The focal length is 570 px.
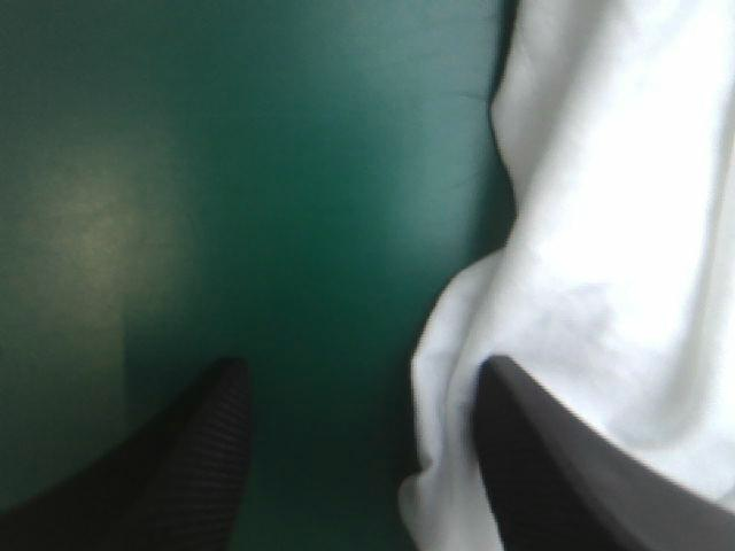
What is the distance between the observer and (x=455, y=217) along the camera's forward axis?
112mm

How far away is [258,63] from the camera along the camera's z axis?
0.344 ft

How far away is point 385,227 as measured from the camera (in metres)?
0.112

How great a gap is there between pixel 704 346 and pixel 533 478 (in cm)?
5.6

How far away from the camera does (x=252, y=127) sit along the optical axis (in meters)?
0.107

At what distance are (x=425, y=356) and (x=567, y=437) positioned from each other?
3.7cm

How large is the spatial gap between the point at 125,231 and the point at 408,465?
0.076 metres

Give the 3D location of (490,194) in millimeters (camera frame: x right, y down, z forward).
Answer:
(25, -10, 112)

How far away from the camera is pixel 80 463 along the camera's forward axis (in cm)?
11.9

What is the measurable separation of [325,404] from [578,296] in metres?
0.056

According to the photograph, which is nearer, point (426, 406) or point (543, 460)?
point (543, 460)

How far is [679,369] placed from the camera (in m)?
0.120

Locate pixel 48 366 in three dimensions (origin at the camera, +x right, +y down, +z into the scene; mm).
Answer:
(-63, 24, 114)

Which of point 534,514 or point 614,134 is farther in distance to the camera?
point 614,134

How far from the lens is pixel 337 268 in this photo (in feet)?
0.373

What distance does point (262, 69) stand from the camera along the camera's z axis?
10.5cm

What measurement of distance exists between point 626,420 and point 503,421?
0.126ft

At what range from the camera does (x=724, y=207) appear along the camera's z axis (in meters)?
0.114

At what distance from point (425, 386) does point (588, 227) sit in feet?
0.150

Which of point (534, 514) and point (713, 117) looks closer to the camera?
point (534, 514)

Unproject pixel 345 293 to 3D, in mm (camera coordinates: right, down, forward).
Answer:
(-4, 9, 115)
